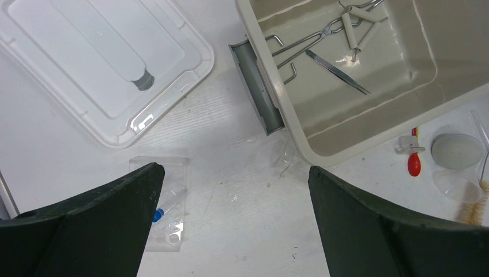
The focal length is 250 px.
For the shortest reach from an image edge to the white lid at (94, 47), should the arm enter from the right or left edge?
left

If this image were split down the middle into two tiles, which tile would hold the white lid at (94, 47), left or right?
left

If the camera swivels sideways, in which direction, left or right, is the beige tub at (420, 66) lost before it is ever centred?
left

